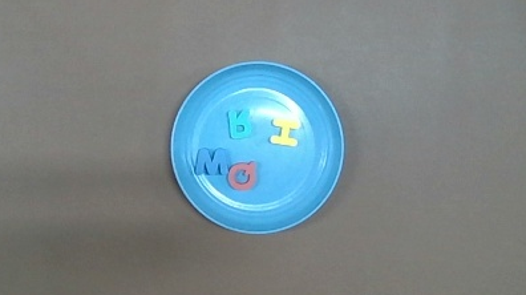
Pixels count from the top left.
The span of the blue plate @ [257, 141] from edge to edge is 19.7 centimetres.
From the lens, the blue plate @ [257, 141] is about 60.8 centimetres away.
